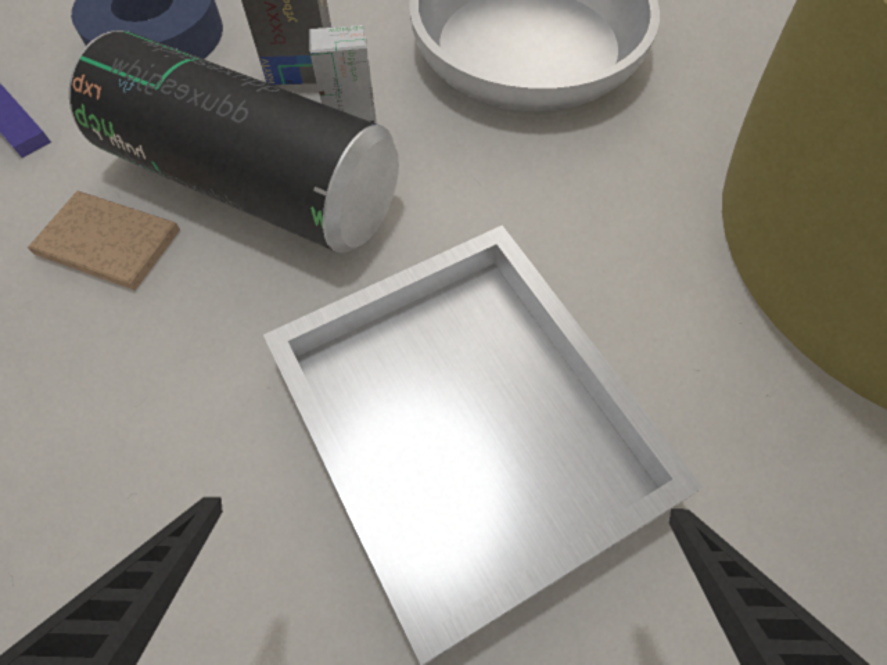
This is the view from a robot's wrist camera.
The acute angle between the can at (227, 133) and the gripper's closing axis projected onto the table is 26°.
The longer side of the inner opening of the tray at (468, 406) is 10.8 centimeters.
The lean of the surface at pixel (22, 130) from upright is 90°.
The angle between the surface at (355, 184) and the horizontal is 89°.
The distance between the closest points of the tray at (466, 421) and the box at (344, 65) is 8.5 centimeters.
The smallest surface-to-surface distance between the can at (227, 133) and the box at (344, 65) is 0.9 centimeters.
